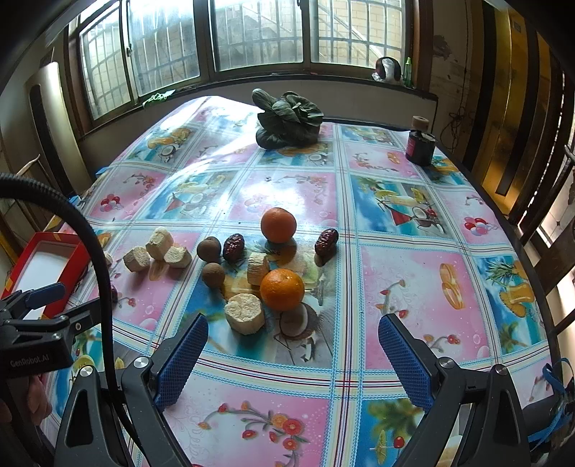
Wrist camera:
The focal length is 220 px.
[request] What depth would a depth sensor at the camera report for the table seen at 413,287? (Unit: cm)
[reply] Roughly 18.1cm.
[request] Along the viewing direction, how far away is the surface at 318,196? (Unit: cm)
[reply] 27.5cm from the camera.
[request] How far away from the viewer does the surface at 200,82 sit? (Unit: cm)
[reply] I'd say 102.7cm.
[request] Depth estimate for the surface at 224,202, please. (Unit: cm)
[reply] The depth is 27.6cm.
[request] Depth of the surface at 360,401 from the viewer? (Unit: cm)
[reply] Its depth is about 12.3cm.
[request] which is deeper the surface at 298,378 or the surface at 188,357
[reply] The surface at 298,378 is the more distant one.
